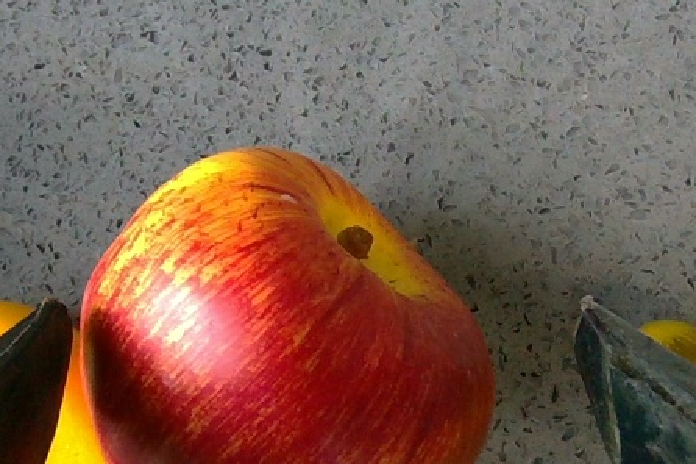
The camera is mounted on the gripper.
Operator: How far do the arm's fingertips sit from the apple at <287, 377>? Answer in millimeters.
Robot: 23 millimeters
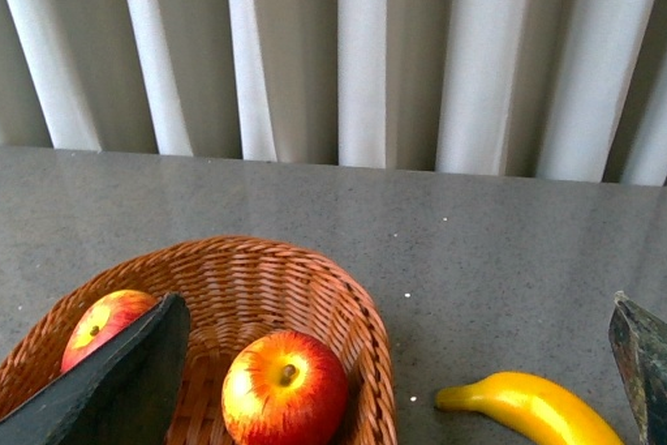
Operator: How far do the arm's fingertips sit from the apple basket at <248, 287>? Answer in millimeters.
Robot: 332 millimeters
